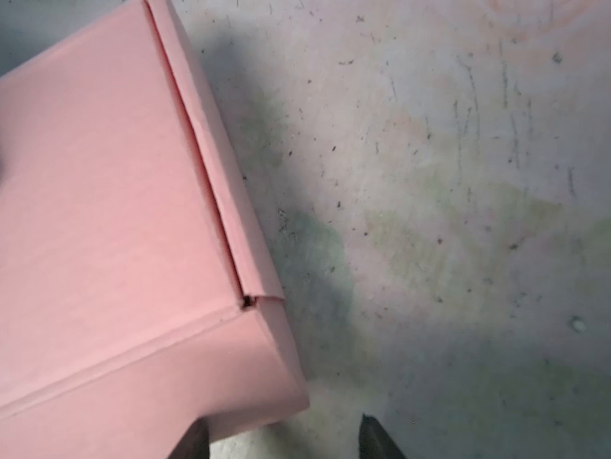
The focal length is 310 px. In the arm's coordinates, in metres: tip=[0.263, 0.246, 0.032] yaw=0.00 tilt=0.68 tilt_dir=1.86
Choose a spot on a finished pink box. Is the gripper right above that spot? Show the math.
Finished pink box: at (39, 341)
Going straight down, the gripper lands at: (288, 416)
Offset right in the image: about -0.063 m
Offset up in the image: about 0.027 m
Image right, in the arm's axes = (cos(yaw), sin(yaw)) = (cos(0.00), sin(0.00)) = (1.000, 0.000)
Image up, in the arm's axes = (-sin(yaw), cos(yaw)) = (0.000, 1.000)
Move = offset right * image right + offset up * image up = -0.063 * (1.000, 0.000) + 0.027 * (0.000, 1.000) = (-0.063, 0.027) m
Goal = tip + move = (0.263, 0.246) + (-0.063, 0.027) = (0.200, 0.273) m
Distance to move = sqrt((-0.063)^2 + 0.027^2) = 0.069 m
Lined up (within 0.02 m)? 0.069 >= 0.02, so no
